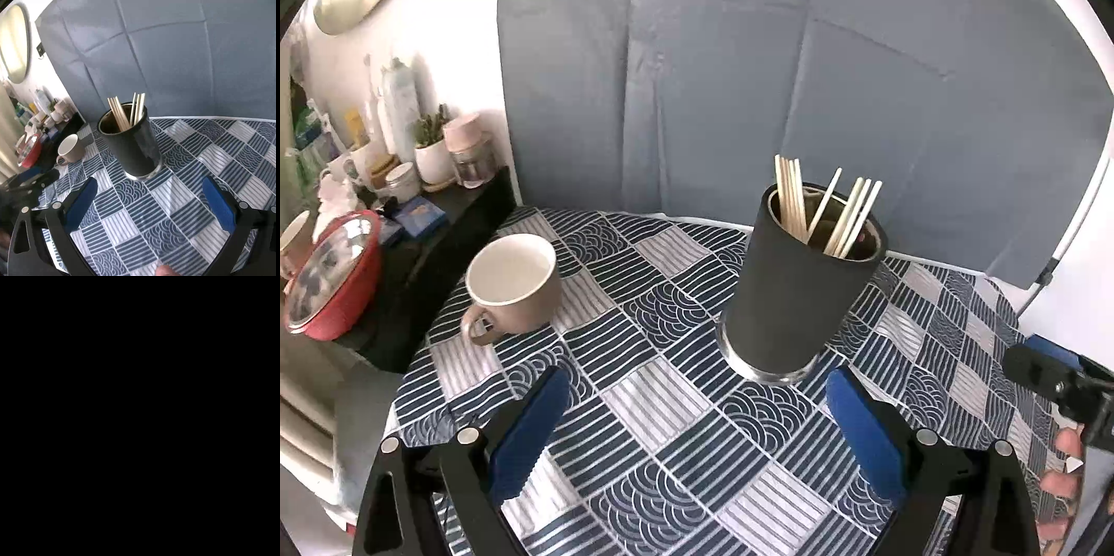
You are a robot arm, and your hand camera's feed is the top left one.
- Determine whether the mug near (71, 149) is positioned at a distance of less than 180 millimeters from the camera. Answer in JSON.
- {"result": false}
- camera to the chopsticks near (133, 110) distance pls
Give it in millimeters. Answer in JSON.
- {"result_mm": 283}
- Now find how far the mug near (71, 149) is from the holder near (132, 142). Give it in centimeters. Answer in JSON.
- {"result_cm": 27.4}
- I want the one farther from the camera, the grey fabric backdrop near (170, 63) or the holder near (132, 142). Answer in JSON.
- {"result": "grey fabric backdrop"}
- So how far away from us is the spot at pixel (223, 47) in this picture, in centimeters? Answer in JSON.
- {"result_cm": 21.3}
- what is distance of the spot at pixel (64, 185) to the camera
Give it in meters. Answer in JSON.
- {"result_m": 0.389}
